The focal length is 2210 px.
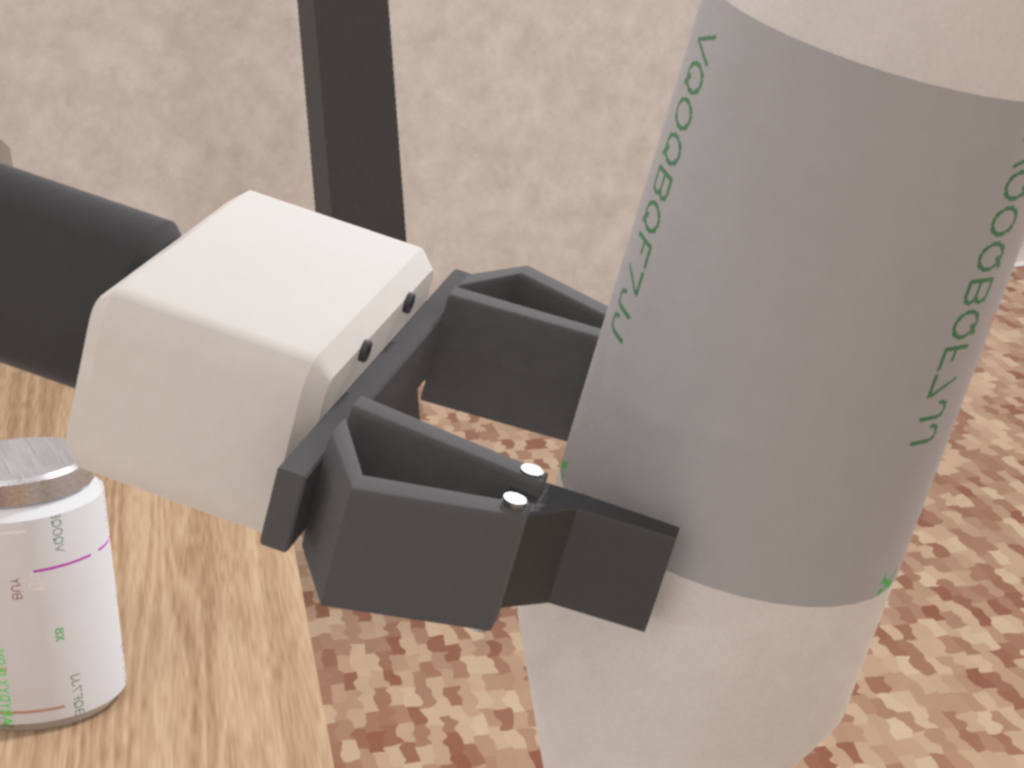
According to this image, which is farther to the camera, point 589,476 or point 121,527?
point 121,527

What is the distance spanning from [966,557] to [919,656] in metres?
0.441

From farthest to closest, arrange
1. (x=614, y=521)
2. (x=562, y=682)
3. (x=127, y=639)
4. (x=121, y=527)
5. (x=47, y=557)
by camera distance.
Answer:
1. (x=121, y=527)
2. (x=127, y=639)
3. (x=47, y=557)
4. (x=562, y=682)
5. (x=614, y=521)

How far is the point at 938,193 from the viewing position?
0.410 metres

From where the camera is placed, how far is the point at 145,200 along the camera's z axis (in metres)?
4.717

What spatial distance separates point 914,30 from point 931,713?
2843 mm

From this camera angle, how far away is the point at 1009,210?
0.421m

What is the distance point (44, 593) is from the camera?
110.0cm

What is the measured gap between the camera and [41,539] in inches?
43.05

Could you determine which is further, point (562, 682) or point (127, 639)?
point (127, 639)

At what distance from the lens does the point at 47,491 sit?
1094 millimetres

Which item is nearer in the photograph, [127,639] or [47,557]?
[47,557]

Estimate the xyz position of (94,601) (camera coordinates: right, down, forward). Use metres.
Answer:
(-0.212, 0.111, 1.121)

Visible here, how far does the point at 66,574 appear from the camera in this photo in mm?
1104

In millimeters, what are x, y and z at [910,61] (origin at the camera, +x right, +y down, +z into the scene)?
(72, -58, 399)

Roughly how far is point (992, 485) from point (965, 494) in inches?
2.84

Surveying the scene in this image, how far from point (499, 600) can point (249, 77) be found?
4430 millimetres

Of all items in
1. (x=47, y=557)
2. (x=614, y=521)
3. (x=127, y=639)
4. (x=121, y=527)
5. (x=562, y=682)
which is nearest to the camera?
(x=614, y=521)

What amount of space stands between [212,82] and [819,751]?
2305 mm

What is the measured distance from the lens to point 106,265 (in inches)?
18.70

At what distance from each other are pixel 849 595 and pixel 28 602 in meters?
0.722

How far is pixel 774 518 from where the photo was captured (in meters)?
0.436

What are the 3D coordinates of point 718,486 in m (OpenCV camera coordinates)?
(0.041, 0.020, 0.435)
